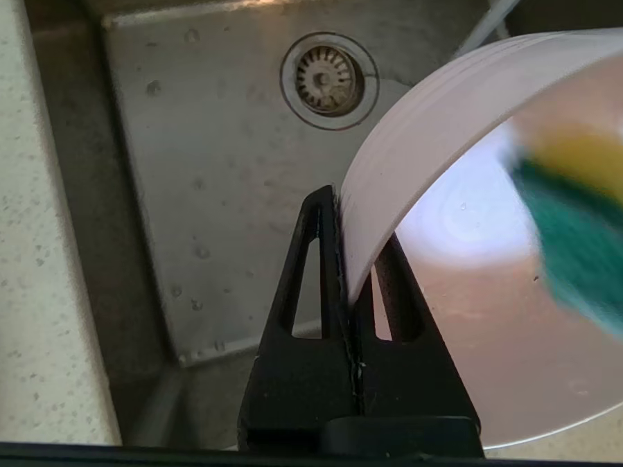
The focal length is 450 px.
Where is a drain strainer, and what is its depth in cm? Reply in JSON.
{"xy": [329, 71], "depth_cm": 52.3}
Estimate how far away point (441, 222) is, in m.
0.163
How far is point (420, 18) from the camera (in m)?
0.549
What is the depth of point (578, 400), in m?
0.158
